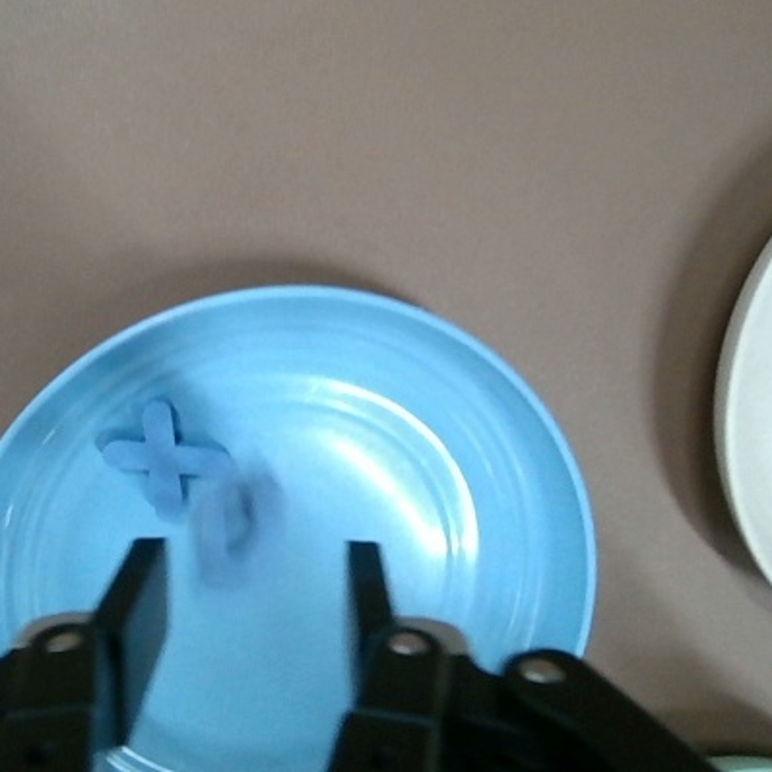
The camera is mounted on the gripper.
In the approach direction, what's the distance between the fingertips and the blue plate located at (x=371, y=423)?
Around 7.9 centimetres forward.
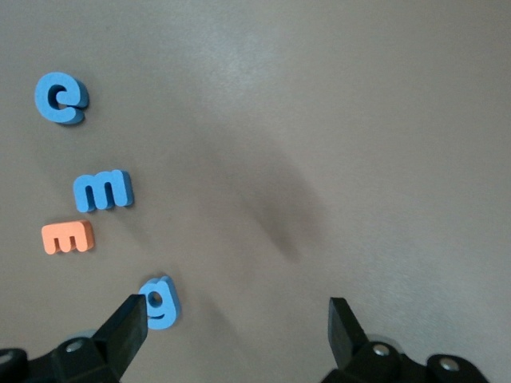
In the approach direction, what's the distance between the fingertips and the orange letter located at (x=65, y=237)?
Around 4.4 centimetres forward.
